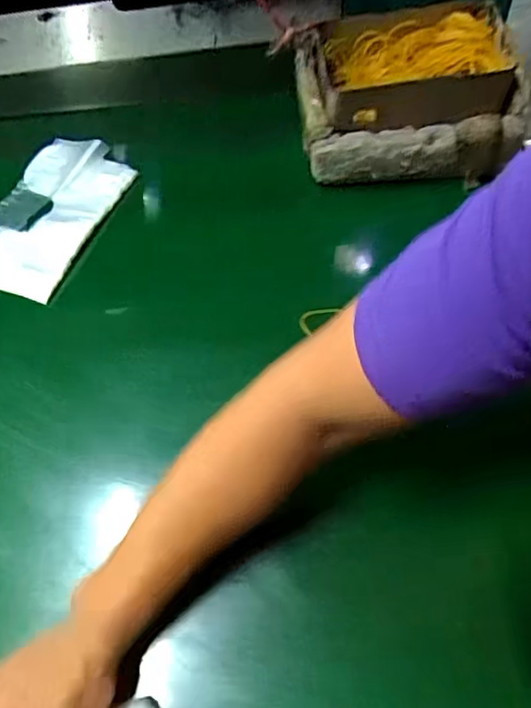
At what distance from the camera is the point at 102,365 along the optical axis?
501 millimetres

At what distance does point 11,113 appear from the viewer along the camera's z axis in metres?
0.664

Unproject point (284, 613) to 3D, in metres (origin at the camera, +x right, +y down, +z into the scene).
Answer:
(0.014, 0.189, 0.385)

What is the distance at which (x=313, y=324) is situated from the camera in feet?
1.681

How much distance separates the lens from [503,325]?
0.899 ft

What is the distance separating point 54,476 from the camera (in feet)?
1.461

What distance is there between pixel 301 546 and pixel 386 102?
15.34 inches

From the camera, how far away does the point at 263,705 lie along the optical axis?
1.165ft

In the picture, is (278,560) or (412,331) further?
(278,560)

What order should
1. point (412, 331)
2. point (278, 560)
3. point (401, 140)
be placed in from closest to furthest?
point (412, 331) → point (278, 560) → point (401, 140)

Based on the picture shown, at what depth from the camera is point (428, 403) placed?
12.26 inches

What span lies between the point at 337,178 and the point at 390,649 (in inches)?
16.70

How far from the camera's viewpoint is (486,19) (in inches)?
22.94

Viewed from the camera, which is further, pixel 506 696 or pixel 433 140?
pixel 433 140

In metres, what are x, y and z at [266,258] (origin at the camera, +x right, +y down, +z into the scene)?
(0.000, -0.093, 0.621)

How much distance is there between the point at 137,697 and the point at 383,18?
620 mm

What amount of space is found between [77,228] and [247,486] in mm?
348

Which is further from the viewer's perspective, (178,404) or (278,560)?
(178,404)

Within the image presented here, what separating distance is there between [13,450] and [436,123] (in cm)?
46.7

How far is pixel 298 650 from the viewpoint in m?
0.374

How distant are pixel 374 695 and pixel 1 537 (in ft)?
0.998

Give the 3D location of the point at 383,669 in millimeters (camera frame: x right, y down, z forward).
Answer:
(84, 224, 372)

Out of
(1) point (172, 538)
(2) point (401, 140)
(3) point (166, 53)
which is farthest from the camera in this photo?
(3) point (166, 53)
